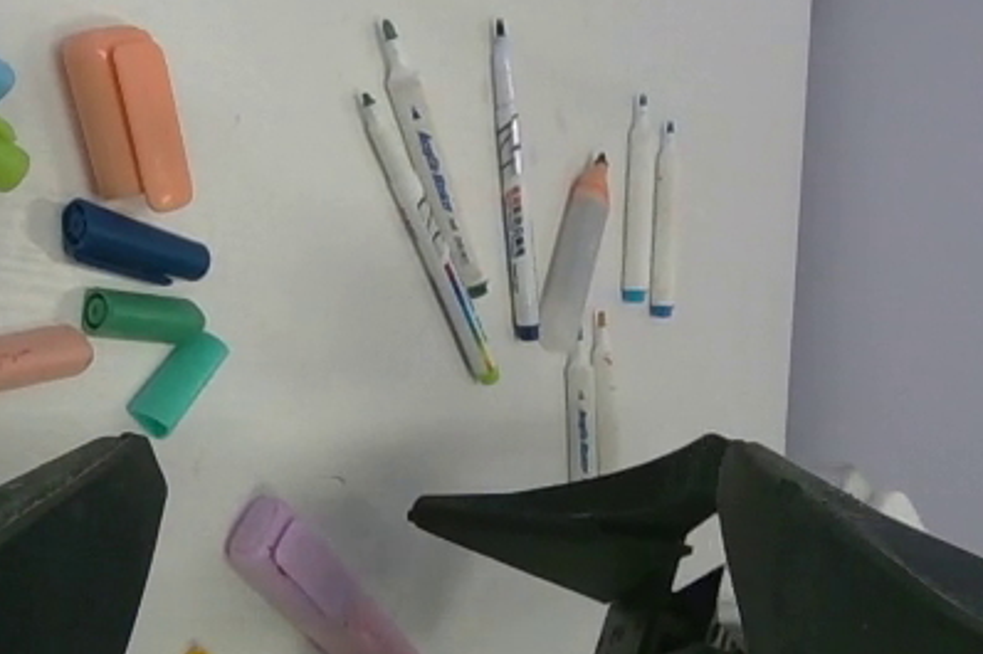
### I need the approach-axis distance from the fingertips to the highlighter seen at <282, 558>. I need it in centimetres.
4.9 centimetres.

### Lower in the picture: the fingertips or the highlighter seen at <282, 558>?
The highlighter seen at <282, 558>.

